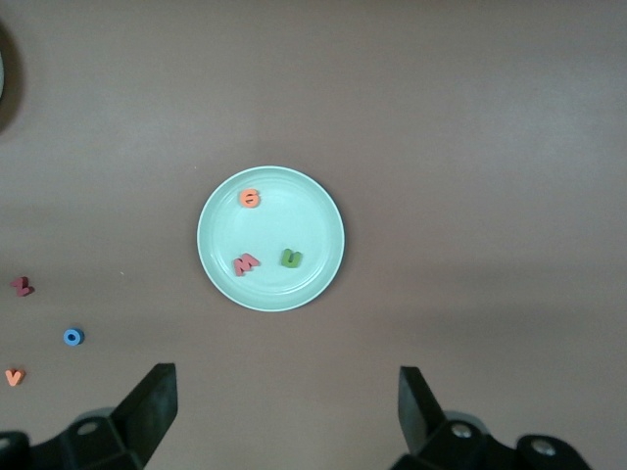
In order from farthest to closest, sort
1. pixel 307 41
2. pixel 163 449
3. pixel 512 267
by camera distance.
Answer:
pixel 163 449 → pixel 512 267 → pixel 307 41

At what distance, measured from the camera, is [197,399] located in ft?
1.874

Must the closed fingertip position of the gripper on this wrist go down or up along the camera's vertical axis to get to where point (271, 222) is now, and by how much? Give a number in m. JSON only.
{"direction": "up", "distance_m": 0.079}

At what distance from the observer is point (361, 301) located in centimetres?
54.4

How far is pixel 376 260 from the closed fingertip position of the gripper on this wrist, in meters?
0.385

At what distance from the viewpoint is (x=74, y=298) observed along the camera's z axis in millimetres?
555

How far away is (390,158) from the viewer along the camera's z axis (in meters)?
0.517

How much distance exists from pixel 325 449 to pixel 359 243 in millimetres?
324

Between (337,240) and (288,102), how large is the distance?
0.198m

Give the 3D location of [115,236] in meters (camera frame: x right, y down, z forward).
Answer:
(-0.288, 0.000, 0.541)

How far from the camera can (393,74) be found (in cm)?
50.2

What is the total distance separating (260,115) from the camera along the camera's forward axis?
51.3 centimetres

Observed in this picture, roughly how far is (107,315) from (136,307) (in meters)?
0.047

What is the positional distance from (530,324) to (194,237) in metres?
0.498

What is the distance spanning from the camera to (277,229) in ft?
1.727

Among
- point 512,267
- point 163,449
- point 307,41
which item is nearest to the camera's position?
point 307,41

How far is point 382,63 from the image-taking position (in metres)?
0.500

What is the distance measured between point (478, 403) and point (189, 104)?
598 millimetres

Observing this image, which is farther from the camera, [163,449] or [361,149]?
[163,449]

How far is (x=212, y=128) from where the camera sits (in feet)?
1.696

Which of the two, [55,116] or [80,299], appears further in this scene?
[80,299]

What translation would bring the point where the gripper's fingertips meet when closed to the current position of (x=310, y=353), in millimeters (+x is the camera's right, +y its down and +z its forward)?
(2, 113, 393)

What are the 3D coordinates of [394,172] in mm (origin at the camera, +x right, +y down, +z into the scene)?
(107, -87, 519)

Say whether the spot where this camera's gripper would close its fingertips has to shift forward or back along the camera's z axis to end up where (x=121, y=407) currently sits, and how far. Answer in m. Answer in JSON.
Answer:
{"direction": "back", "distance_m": 0.048}

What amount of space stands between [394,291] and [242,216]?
0.238m

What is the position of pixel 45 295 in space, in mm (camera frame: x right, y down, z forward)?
(-400, 87, 555)

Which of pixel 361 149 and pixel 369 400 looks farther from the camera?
pixel 369 400
